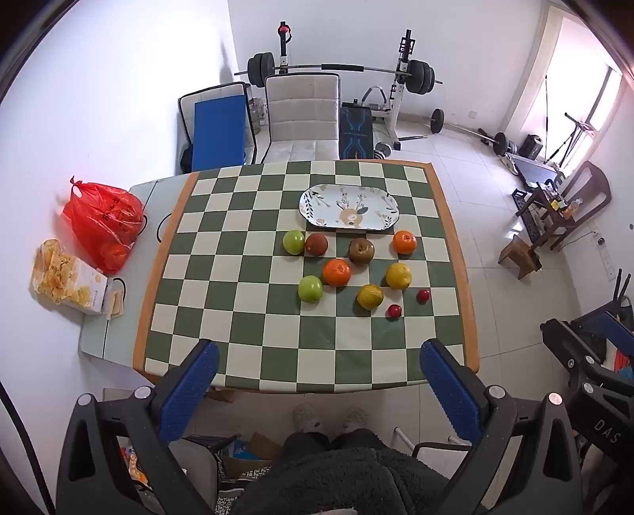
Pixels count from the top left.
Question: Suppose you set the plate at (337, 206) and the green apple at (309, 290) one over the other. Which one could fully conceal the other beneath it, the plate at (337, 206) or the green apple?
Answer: the plate

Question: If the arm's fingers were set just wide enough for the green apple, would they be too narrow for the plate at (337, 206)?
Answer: yes

